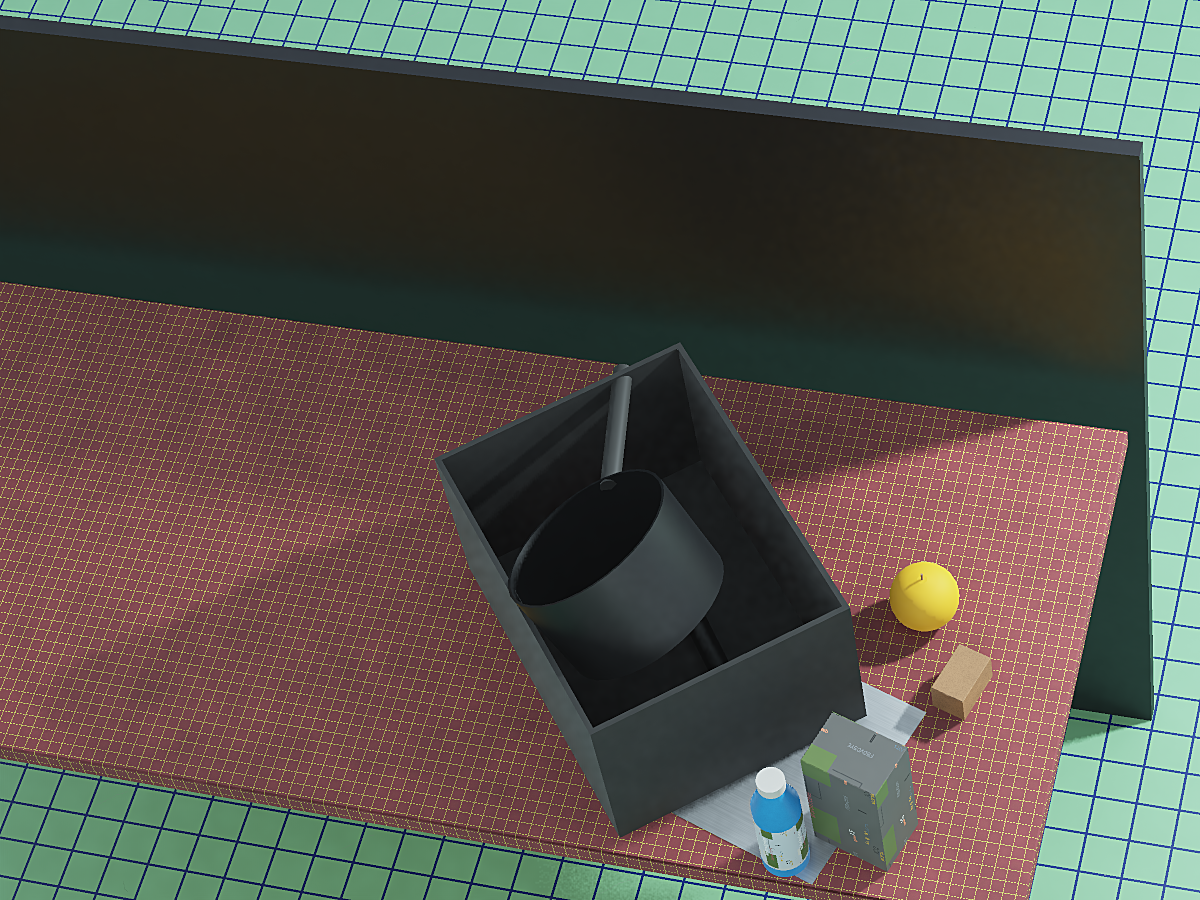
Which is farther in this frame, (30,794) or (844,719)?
(30,794)

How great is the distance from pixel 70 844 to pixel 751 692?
140.4 centimetres

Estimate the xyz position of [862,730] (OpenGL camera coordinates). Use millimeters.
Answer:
(269, -288, -3483)

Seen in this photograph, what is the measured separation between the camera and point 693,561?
3.52 meters

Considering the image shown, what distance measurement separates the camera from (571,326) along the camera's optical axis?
13.339 ft

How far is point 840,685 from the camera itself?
3.61 meters

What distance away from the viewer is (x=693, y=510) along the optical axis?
152.14 inches

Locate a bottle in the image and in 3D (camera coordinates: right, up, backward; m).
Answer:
(779, 824), at (0.185, -0.385, -3.491)

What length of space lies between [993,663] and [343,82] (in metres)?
0.96

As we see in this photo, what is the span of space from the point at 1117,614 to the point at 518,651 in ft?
2.96

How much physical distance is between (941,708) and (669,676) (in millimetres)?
303

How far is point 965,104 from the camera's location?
5120mm

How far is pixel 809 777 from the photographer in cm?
349.4

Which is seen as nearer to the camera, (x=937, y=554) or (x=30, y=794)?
(x=937, y=554)

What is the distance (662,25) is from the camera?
5299 mm

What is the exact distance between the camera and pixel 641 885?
444.1 centimetres

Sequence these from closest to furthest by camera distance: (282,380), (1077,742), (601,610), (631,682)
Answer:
(601,610)
(631,682)
(282,380)
(1077,742)

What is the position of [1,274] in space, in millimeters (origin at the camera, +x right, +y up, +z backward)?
(-759, 223, -4307)

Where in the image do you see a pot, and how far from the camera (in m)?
[634, 591], 3.474 m
